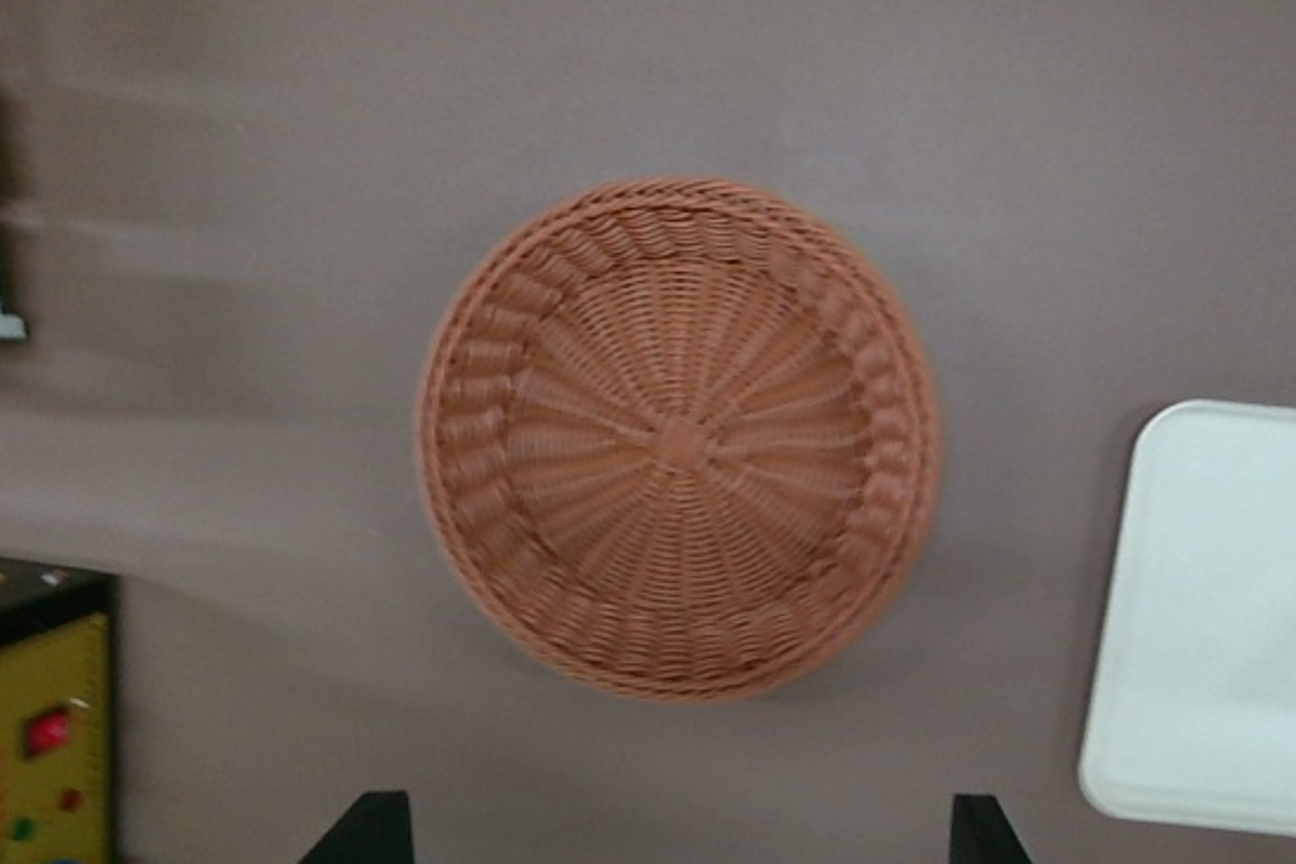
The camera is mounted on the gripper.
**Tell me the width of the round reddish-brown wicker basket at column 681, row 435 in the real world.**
29.1 cm.

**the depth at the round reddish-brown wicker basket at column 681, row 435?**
54.8 cm.

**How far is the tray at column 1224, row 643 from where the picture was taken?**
56.6 cm.

